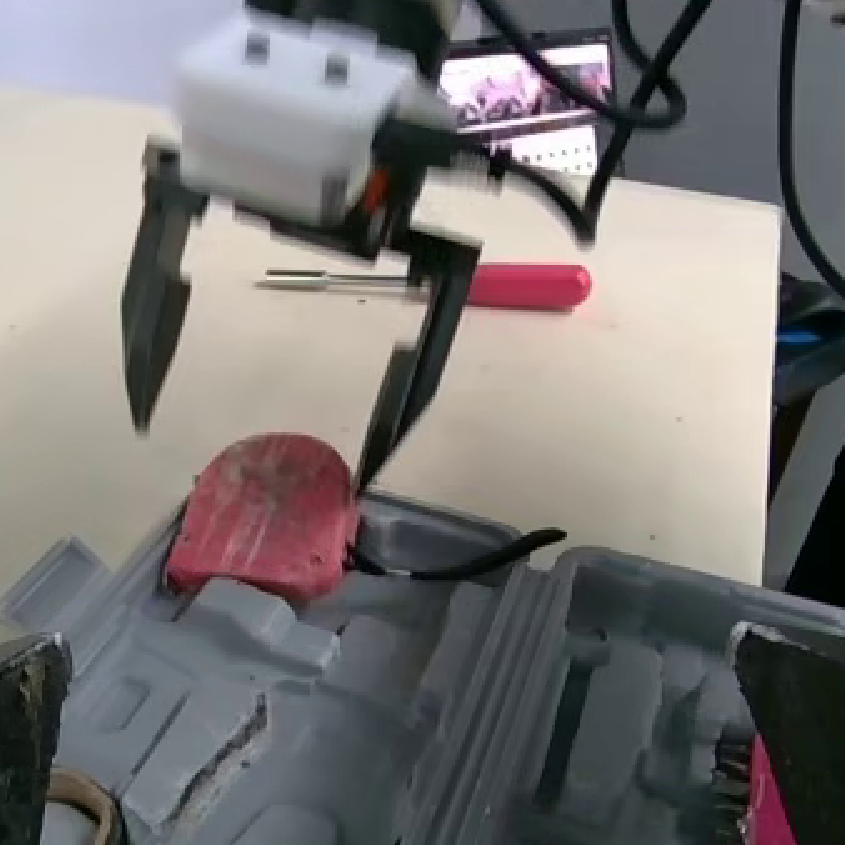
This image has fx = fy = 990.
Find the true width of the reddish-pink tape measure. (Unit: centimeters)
6 centimeters
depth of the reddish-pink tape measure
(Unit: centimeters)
33 centimeters
